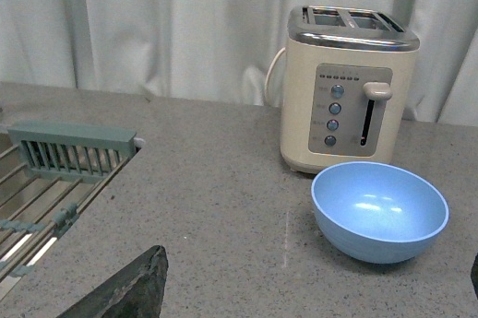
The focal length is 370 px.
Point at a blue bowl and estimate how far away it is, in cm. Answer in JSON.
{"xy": [380, 212], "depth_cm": 42.3}
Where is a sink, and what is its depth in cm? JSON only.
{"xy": [9, 241], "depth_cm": 48.1}
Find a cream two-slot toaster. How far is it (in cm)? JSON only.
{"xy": [349, 103], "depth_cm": 42.4}
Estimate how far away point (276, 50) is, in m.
0.655
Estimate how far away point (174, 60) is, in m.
0.686
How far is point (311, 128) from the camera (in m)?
0.444
